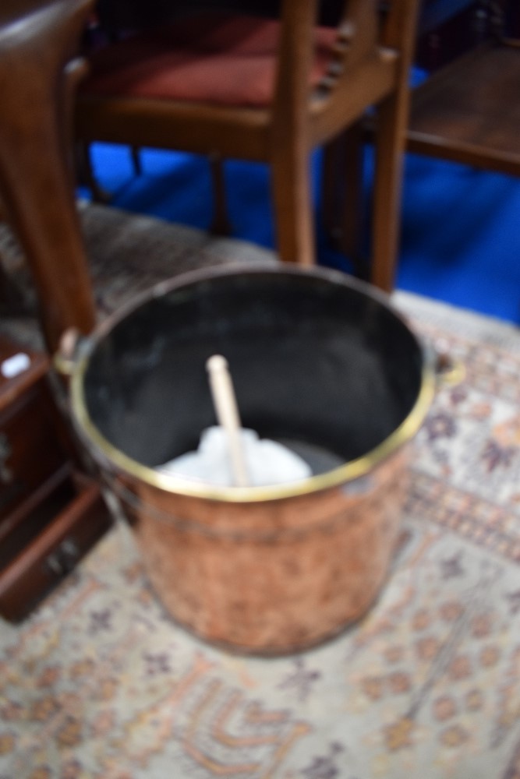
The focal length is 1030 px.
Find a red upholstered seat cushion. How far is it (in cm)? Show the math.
Pixel: (201, 61)
Opposite edges: (91, 70), (330, 51)
Apparent size = √((330 - 91)² + (70 - 51)²) = 240 px
Actual size ≈ 33.3 cm
Distance = focal length × actual size / apparent size = 1030 × 33.3 / 240 = 142.9 cm
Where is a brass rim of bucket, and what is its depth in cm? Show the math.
Pixel: (251, 493)
Opposite edges: (86, 437), (416, 431)
Apparent size = √((416 - 86)² + (437 - 431)²) = 330 px
Actual size ≈ 32.0 cm
Distance = focal length × actual size / apparent size = 1030 × 32.0 / 330 = 99.9 cm
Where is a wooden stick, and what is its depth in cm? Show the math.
Pixel: (228, 415)
Opposite edges: (214, 354), (243, 485)
Apparent size = √((243 - 214)² + (485 - 354)²) = 134 px
Actual size ≈ 14.7 cm
Distance = focal length × actual size / apparent size = 1030 × 14.7 / 134 = 113.0 cm
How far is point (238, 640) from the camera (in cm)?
122.1
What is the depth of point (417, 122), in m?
1.637
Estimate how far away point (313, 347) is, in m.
1.274
